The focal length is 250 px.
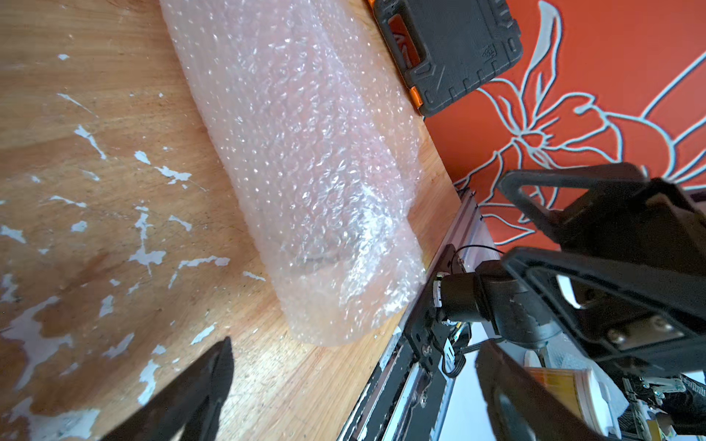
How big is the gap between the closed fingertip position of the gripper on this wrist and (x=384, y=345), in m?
0.202

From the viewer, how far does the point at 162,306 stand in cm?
15.2

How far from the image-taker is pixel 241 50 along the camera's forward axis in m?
0.147

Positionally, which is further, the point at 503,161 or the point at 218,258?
the point at 503,161

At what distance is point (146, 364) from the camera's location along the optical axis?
5.53 inches

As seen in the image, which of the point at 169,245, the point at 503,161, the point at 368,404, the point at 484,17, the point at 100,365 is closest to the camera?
the point at 100,365

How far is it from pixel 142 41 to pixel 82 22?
30 millimetres

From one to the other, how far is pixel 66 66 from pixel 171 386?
0.634 ft

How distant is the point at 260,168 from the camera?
156mm

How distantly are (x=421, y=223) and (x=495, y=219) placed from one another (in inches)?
11.93

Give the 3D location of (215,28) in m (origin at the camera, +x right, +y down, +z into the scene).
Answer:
(-0.085, -0.103, 0.147)

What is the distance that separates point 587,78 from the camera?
41.1 centimetres

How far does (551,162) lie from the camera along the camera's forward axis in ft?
1.589

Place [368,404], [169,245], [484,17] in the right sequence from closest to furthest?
[169,245] → [368,404] → [484,17]

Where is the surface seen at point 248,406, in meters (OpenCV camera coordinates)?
(-0.075, 0.124, 0.170)

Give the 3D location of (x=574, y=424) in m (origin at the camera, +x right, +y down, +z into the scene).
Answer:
(0.053, 0.048, 0.060)

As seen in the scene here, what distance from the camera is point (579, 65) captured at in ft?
1.347

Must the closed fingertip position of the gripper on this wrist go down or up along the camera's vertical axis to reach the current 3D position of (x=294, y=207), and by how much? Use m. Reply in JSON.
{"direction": "up", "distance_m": 0.054}

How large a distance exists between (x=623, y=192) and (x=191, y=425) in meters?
0.258

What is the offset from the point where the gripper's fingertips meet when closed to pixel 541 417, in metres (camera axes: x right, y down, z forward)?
(0.047, -0.001, -0.032)

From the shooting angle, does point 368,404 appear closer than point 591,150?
Yes

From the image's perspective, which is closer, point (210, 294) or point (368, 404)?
point (210, 294)

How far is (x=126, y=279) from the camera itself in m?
0.144

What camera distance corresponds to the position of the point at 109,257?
14.1cm

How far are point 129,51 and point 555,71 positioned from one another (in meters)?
0.579

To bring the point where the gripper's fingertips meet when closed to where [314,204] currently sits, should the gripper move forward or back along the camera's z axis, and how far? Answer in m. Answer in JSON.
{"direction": "forward", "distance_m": 0.059}
